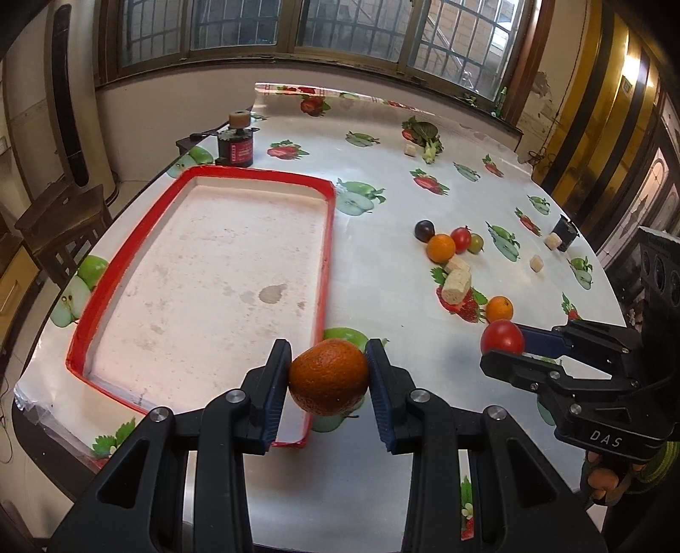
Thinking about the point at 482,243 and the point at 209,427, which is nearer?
the point at 209,427

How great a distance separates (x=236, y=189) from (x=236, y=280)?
0.157 meters

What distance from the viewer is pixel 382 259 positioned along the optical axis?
11.31 inches

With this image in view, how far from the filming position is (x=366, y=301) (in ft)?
0.813

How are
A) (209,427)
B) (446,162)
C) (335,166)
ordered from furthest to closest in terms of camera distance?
(446,162) > (335,166) > (209,427)

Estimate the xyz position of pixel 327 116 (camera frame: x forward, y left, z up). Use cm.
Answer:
(56.8, -0.3, 40.8)

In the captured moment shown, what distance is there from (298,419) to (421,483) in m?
0.141

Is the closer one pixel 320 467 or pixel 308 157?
pixel 320 467

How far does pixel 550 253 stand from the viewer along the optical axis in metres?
0.390

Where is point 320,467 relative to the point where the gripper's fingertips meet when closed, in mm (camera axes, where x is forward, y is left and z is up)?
(19, 4, -97)

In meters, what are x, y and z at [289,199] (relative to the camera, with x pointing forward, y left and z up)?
(0.327, 0.049, 0.103)

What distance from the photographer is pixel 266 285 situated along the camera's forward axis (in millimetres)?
239

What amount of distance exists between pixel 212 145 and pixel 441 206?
0.403m

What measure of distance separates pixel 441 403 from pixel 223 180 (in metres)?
0.353

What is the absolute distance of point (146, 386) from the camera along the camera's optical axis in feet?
0.516

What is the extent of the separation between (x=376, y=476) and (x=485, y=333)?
127 millimetres

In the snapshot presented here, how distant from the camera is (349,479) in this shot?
14.5cm

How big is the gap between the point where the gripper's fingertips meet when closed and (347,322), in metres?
0.101

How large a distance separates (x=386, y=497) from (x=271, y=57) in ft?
5.178

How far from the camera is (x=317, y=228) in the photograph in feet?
0.988

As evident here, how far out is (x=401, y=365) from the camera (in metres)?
0.210

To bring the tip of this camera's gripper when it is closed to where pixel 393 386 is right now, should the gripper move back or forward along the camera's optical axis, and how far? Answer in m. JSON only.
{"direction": "back", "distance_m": 0.044}

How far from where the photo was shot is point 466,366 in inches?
8.51

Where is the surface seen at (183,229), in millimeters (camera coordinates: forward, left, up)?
(266, 165, 57)

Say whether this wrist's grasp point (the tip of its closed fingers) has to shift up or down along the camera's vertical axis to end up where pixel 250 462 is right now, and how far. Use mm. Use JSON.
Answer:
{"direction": "down", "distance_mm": 92}

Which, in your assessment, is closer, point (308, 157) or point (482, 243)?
point (482, 243)

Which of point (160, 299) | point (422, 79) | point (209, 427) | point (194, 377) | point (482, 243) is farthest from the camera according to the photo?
point (422, 79)
